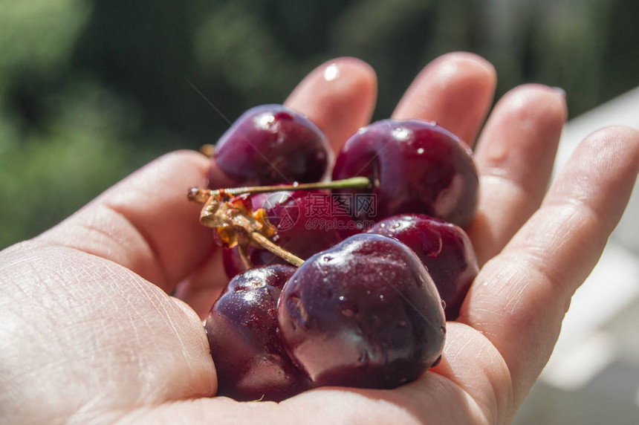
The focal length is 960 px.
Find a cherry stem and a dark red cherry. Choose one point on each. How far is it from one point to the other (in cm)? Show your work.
Cherry stem: pixel (294, 186), depth ≈ 17.4 cm
Dark red cherry: pixel (362, 315), depth ≈ 13.7 cm
Gap across the image ≈ 2.2 cm
Depth gap = 17.4 − 13.7 = 3.7 cm
Total distance = √(gap across the image² + depth gap²) = √(2.2² + 3.7²) = 4.3 cm
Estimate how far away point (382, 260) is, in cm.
13.9
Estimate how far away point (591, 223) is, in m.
0.17
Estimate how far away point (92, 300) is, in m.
0.15
